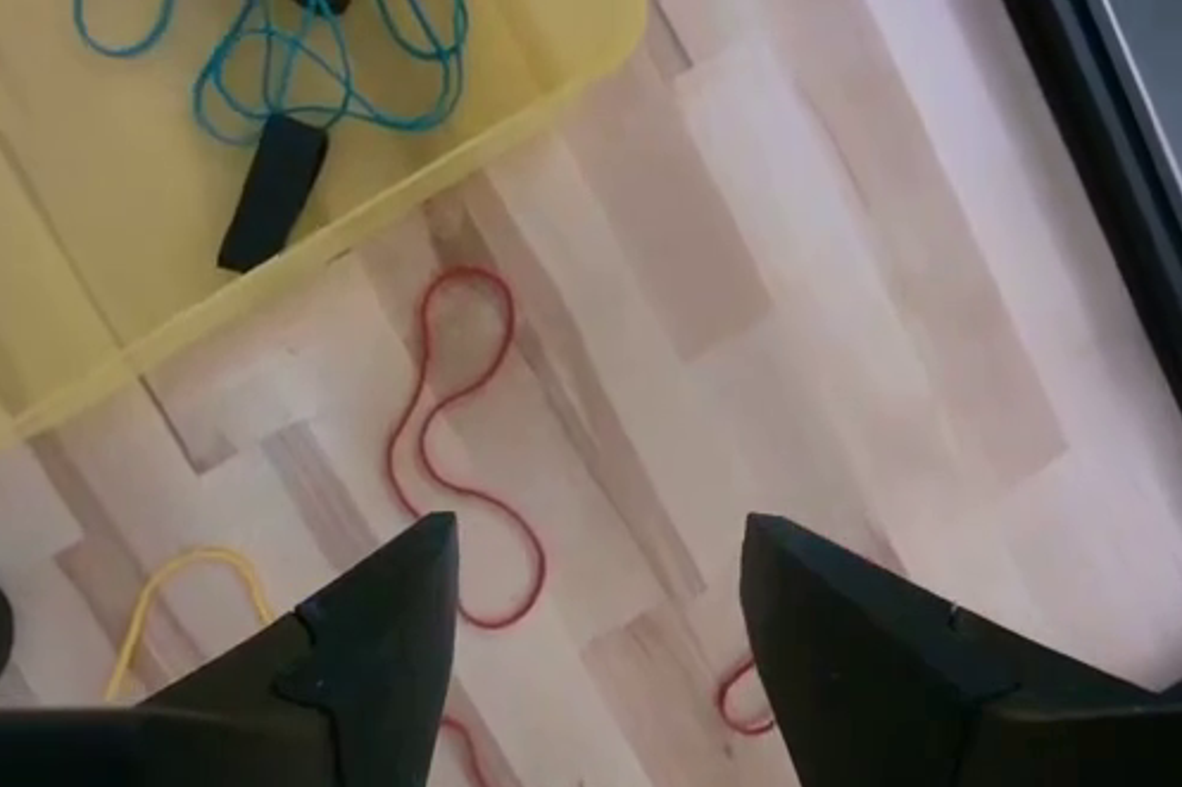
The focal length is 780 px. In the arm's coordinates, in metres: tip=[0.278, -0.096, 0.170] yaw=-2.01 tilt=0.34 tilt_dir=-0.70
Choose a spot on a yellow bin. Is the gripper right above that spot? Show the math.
Yellow bin: at (13, 186)
Going straight down, the gripper lands at: (526, 459)
Error right in the picture ≈ -0.175 m
Error up in the picture ≈ 0.096 m
Picture right, in the arm's axes = (cos(yaw), sin(yaw)) = (cos(-2.01), sin(-2.01)) = (-0.425, -0.905)
Picture up, in the arm's axes = (-sin(yaw), cos(yaw)) = (0.905, -0.425)
Move = error right × picture right + error up × picture up = -0.175 × (-0.425, -0.905) + 0.096 × (0.905, -0.425) = (0.161, 0.118) m
New position = tip + move = (0.278, -0.096) + (0.161, 0.118) = (0.439, 0.022) m
Length of the move = √(0.161² + 0.118²) = 0.200 m
Lined up (within 0.02 m)? 0.200 ≥ 0.02, so no
